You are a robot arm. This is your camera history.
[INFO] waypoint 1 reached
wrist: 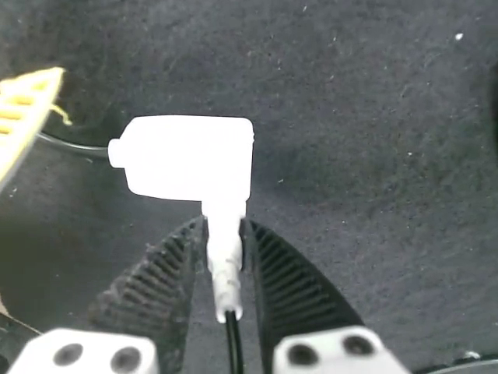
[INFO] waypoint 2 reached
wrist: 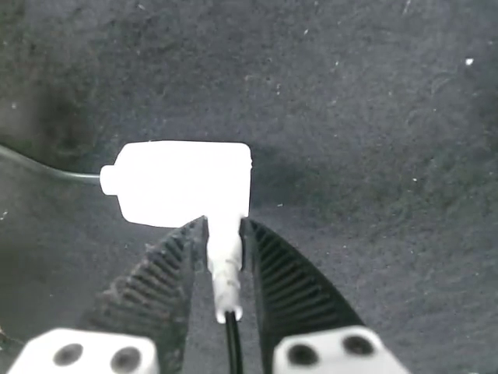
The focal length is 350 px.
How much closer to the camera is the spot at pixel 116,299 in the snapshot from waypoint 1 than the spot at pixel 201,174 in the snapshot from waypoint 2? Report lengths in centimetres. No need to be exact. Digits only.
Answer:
4
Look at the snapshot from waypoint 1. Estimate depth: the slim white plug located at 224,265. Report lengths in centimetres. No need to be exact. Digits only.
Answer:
12
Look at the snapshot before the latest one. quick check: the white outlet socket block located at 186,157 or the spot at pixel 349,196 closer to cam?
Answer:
white outlet socket block located at 186,157
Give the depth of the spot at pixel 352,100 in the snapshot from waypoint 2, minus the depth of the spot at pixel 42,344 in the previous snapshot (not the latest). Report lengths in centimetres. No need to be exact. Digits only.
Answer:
4
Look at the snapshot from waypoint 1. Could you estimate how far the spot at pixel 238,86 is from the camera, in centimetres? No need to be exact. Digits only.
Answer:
13
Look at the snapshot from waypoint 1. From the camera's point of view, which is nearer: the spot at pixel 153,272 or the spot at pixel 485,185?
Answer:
spot at pixel 153,272
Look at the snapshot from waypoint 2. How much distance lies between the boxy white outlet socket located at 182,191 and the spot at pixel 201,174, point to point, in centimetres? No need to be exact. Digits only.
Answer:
1
